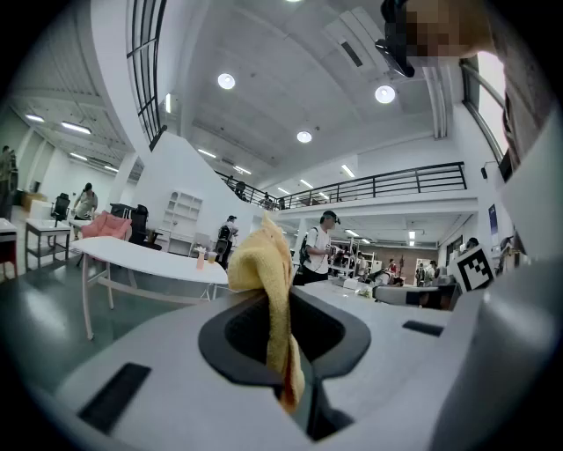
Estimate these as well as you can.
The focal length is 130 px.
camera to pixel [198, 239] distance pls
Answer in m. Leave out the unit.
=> 3.516
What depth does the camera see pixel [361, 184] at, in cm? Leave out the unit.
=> 392.9
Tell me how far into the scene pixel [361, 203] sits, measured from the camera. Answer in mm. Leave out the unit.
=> 3491
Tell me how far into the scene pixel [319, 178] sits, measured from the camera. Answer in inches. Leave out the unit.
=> 300.6
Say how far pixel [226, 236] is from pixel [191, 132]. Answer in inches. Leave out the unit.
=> 241.8
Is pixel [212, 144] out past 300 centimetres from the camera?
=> Yes
